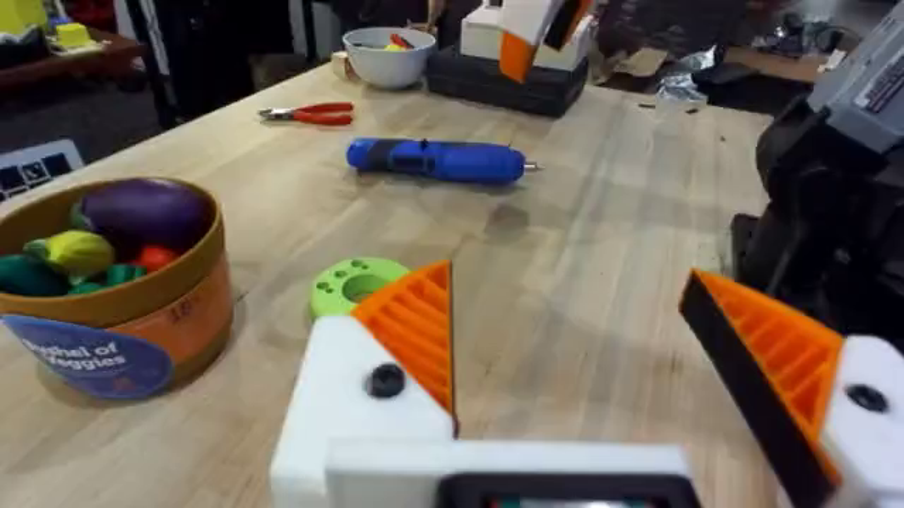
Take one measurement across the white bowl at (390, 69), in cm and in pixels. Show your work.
Real size ≈ 12.2 cm
Edge pixels: (349, 57), (427, 57)
Size in pixels = 427 - 349 = 78 px
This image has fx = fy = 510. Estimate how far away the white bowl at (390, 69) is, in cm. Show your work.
Distance from the camera = focal length * real size / size in pixels = 510 * 12.2 / 78 = 79.8 cm
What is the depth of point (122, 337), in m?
0.295
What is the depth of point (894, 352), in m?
0.154
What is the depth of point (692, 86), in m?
1.454
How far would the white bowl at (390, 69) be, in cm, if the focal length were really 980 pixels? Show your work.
Distance from the camera = focal length * real size / size in pixels = 980 * 12.2 / 78 = 153.3 cm
